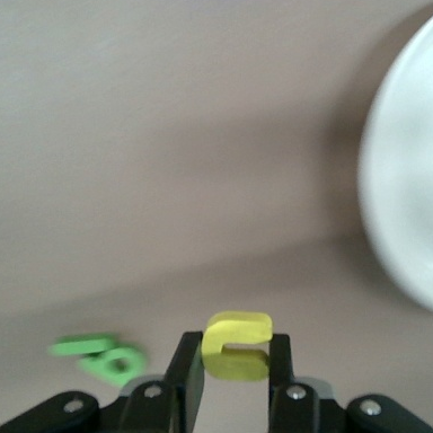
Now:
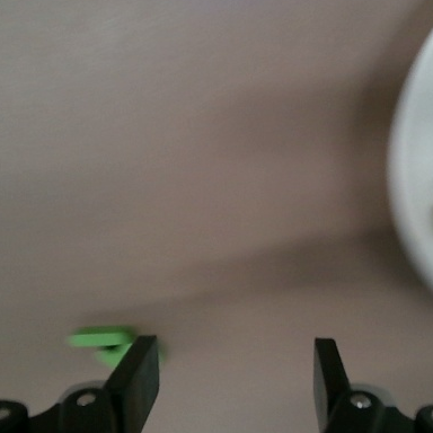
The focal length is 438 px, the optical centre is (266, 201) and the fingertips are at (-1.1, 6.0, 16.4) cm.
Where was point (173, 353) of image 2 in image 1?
[154, 357]
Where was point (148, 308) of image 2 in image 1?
[131, 314]
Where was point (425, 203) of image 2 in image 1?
[388, 209]
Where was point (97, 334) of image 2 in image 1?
[81, 341]
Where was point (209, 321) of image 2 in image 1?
[189, 325]
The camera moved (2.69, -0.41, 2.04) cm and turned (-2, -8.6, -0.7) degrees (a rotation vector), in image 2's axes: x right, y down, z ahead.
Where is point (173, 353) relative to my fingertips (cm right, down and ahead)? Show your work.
Match in image 1: (154, 357)
Lens distortion: small
Corrected for the turn = (154, 357) rotated by (2, 8.6, 0.7) degrees = (221, 335)
Shift in x = 221 - 173 = 48 px
Pixels from centre = 221 - 266 = -45 px
Depth = (focal length · move right - pixels from centre · move ahead) / shift = (438 · 2.69 - (-45) · 2.04) / 48 = (1178.22 - (-91.8)) / 48 = 1270.02 / 48 = 26.5 cm
Right of the camera = (x - centre x) · depth / focal length = (173 - 266) · 26.5 / 438 = -5.6 cm
Down from the camera = (y - centre y) · depth / focal length = (353 - 201) · 26.5 / 438 = 9.2 cm
From the fingertips = (right, down, depth) - fingertips = (-5.6, 9.2, 26.5) - (-1.1, 6.0, 16.4) = (-4.5, 3.2, 10.1) cm
Between the fingers? no
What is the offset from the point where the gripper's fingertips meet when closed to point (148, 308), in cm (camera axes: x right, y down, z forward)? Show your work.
Match in image 1: (131, 314)
Lens distortion: small
Corrected for the turn = (131, 314) rotated by (2, 8.6, 0.7) degrees = (200, 293)
Shift in x = 200 - 148 = 52 px
Pixels from centre = 200 - 266 = -66 px
Depth = (focal length · move right - pixels from centre · move ahead) / shift = (438 · 2.69 - (-66) · 2.04) / 52 = (1178.22 - (-134.64)) / 52 = 1312.86 / 52 = 25.2 cm
Right of the camera = (x - centre x) · depth / focal length = (148 - 266) · 25.2 / 438 = -6.8 cm
Down from the camera = (y - centre y) · depth / focal length = (308 - 201) · 25.2 / 438 = 6.2 cm
From the fingertips = (right, down, depth) - fingertips = (-6.8, 6.2, 25.2) - (-1.1, 6.0, 16.4) = (-5.7, 0.2, 8.8) cm
Between the fingers? no
